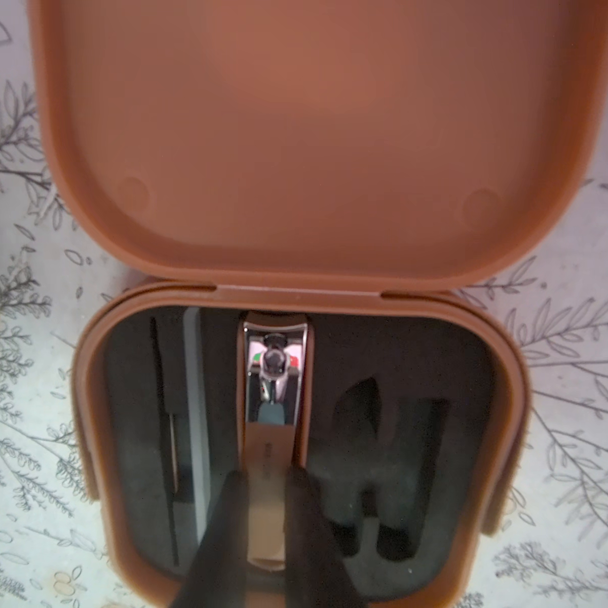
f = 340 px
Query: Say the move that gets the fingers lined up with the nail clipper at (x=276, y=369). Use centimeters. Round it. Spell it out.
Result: Right by zero centimetres, then up by four centimetres.
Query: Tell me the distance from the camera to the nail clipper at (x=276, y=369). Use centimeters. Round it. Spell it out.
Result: Eight centimetres.
